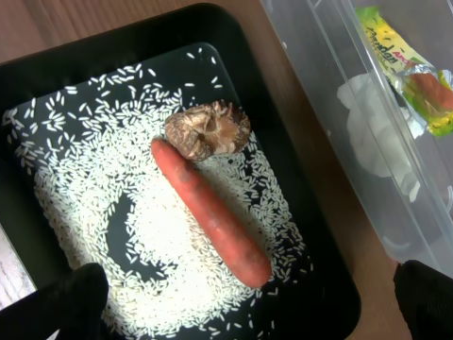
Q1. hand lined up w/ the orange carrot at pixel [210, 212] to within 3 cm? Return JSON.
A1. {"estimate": false}

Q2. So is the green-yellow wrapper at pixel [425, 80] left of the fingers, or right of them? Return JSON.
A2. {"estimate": "right"}

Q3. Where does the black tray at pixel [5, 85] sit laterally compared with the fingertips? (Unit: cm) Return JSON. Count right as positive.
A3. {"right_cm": -15.4}

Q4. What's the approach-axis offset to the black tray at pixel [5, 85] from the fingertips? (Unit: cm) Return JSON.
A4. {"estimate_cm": 12.3}

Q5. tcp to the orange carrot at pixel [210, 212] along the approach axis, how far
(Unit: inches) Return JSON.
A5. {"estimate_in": 4.5}

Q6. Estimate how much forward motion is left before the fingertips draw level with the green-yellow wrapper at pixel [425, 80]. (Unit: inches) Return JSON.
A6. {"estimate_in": 6.8}

